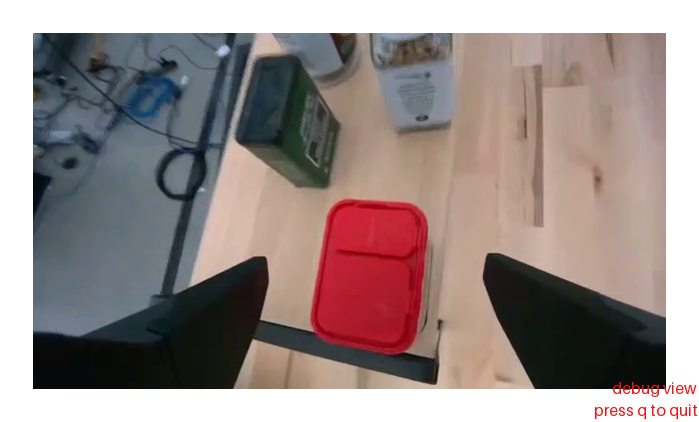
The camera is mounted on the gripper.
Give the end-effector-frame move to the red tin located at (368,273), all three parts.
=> Should be 0.003 metres to the left, 0.017 metres down and 0.027 metres forward.
